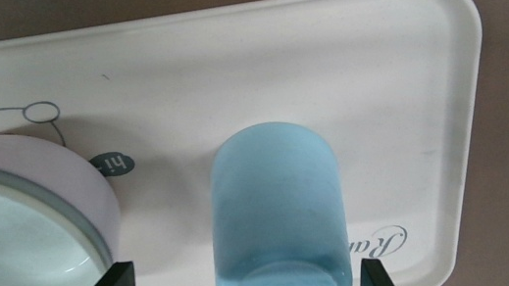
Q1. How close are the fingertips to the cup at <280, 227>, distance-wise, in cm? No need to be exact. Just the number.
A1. 3

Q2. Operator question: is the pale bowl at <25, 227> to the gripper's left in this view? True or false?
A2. true

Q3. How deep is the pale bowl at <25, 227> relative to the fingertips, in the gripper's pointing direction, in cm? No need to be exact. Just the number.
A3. 5

